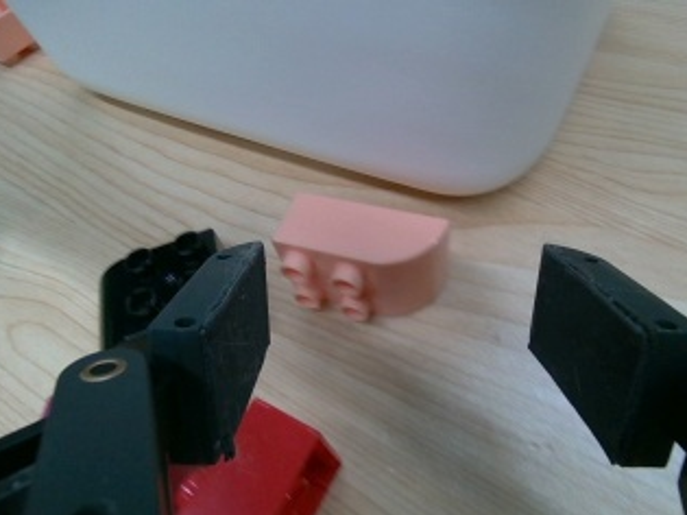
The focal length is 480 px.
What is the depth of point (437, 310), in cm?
15.2
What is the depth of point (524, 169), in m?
0.161
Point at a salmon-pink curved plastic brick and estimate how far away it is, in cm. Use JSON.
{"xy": [363, 254], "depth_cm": 13.0}
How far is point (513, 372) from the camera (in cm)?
13.8
